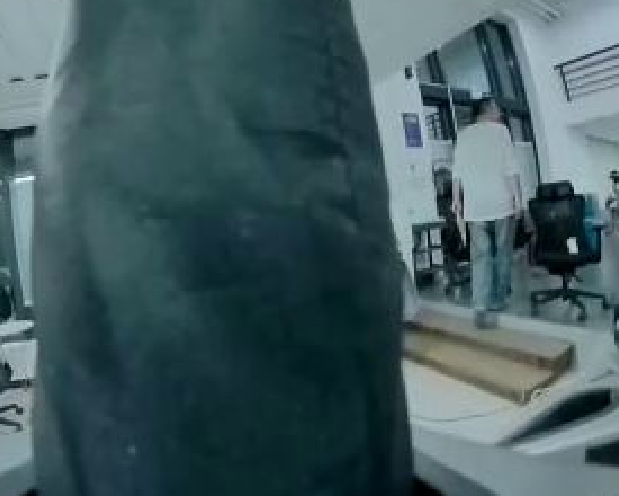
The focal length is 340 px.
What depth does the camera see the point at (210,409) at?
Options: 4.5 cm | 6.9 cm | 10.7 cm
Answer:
6.9 cm
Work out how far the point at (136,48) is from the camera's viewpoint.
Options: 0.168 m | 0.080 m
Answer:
0.080 m
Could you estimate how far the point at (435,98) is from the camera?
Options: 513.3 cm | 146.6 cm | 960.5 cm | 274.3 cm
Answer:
513.3 cm
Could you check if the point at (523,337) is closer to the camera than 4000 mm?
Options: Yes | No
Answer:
Yes
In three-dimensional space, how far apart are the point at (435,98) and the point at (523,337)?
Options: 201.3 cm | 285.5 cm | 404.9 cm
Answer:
404.9 cm
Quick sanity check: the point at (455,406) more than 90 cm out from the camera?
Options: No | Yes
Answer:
Yes
